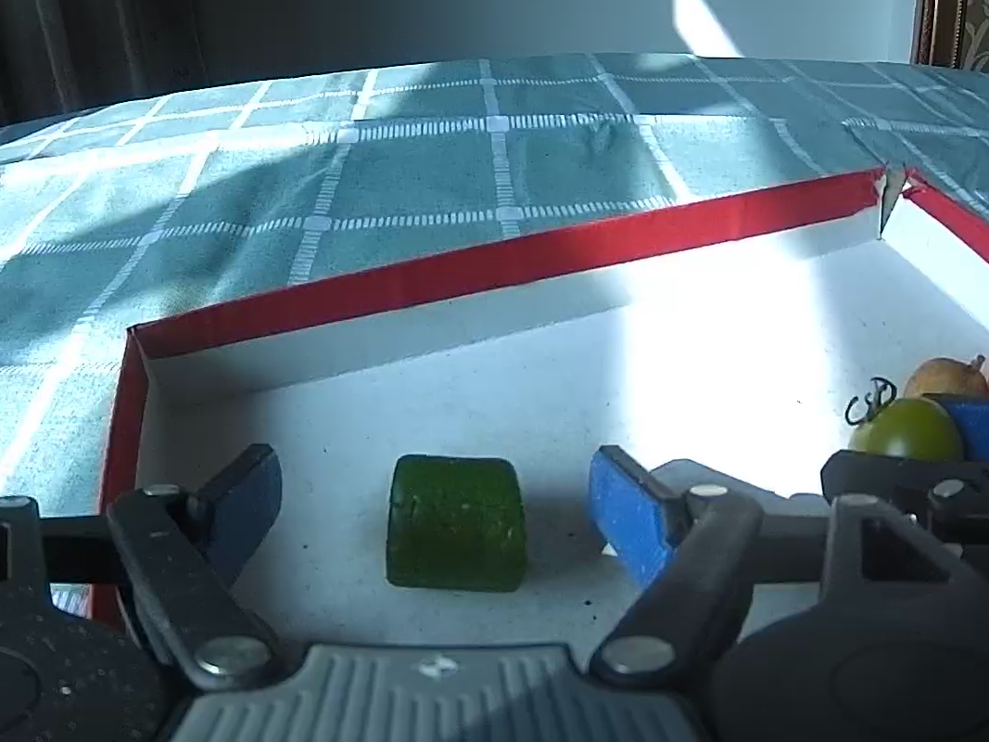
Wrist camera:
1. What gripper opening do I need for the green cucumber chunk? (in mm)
30
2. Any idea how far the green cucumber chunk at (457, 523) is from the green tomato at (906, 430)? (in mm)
119
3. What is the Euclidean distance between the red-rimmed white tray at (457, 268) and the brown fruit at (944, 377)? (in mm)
166
